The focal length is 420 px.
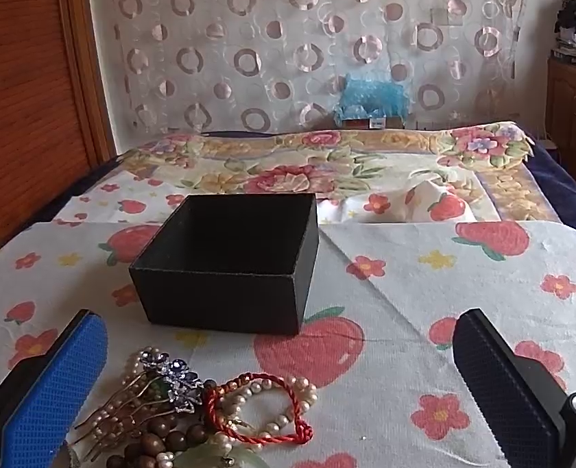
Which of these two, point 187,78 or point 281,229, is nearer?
point 281,229

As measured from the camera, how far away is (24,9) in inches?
37.23

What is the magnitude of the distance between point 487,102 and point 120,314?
6.979 ft

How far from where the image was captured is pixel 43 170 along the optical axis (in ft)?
3.725

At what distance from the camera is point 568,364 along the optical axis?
0.789ft

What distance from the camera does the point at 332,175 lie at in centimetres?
125.3

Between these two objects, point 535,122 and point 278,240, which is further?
point 535,122

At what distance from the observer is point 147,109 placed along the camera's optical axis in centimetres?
226.3

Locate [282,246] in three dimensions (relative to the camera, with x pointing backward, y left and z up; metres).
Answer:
(-0.400, 0.005, -0.012)

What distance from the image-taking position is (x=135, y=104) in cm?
225.2

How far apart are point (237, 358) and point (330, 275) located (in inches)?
4.62

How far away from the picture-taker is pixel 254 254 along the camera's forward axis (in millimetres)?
400

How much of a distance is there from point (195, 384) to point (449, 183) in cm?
103.9

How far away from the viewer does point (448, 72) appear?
1921 mm

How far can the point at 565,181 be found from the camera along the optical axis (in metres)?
1.034

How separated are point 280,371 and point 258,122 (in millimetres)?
2066

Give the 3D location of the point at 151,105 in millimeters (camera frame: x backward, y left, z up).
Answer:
(-2245, 782, 726)

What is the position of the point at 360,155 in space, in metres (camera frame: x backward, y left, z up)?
(-1.343, -0.235, 0.253)

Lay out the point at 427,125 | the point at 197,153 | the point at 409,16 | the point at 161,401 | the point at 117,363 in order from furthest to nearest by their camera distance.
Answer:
the point at 427,125, the point at 409,16, the point at 197,153, the point at 117,363, the point at 161,401

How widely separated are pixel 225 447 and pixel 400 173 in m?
1.097

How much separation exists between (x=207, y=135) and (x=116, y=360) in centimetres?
136.9

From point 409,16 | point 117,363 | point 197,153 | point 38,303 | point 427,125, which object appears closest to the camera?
point 117,363

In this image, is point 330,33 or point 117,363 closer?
point 117,363
